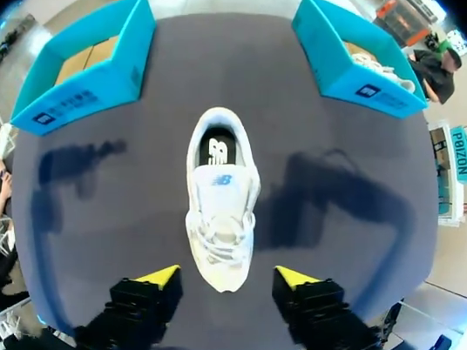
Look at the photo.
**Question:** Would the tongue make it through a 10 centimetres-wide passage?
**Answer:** Yes

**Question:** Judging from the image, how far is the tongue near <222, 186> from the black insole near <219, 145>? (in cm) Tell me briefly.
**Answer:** Roughly 6.8 centimetres in a straight line.

